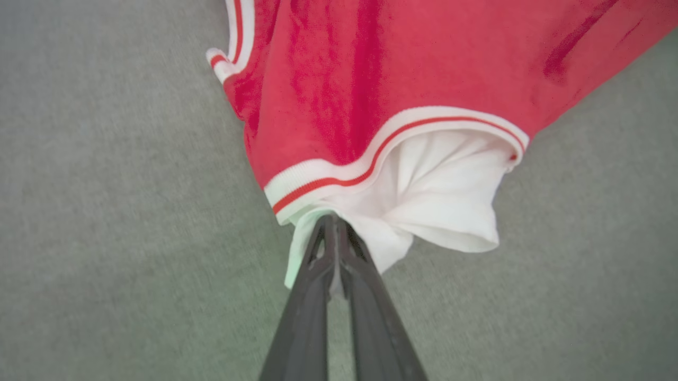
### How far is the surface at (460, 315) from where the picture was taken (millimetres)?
145

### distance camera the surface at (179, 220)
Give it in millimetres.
157

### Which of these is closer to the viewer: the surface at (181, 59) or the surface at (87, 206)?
surface at (87, 206)

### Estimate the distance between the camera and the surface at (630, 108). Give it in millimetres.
180

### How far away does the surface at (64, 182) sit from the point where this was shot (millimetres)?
168

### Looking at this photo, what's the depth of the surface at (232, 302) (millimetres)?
144

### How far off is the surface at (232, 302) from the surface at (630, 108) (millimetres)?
299

